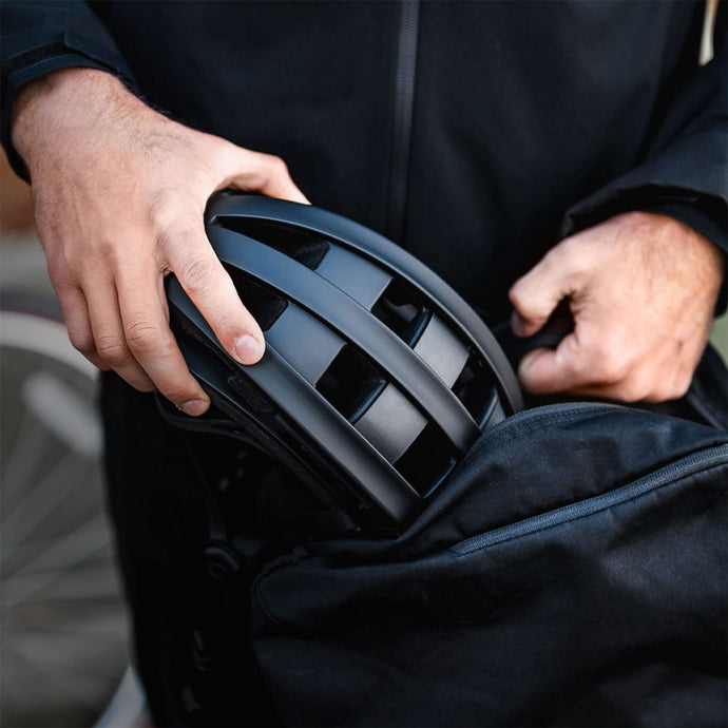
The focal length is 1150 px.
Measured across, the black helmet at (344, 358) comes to 18 cm.
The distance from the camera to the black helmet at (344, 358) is 63 cm.
